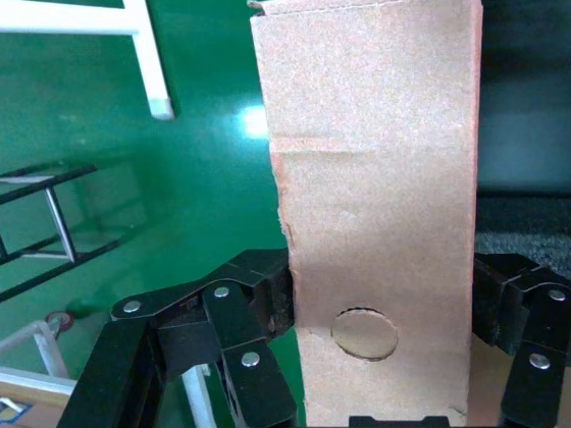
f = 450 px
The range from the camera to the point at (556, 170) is 402 millimetres.
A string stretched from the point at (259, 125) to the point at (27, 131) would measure 925 millimetres.
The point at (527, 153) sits 411 millimetres from the camera.
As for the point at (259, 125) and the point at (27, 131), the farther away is the point at (27, 131).
